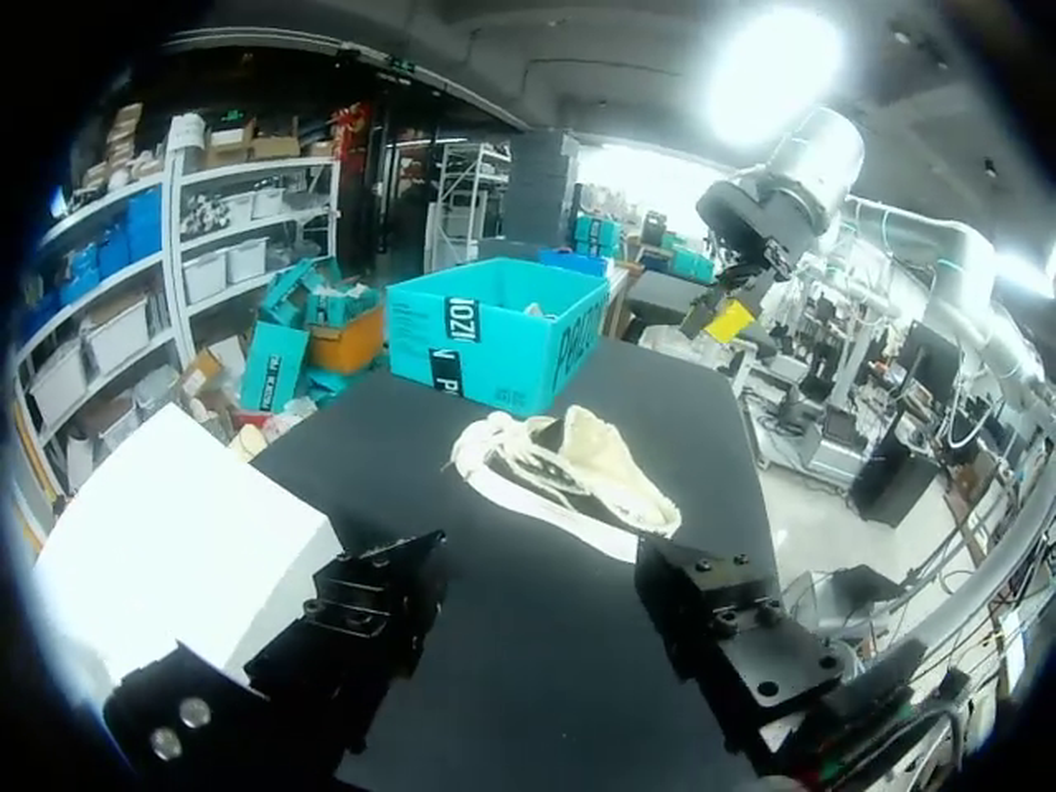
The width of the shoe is 12 centimeters.
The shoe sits 30 centimeters from the camera.
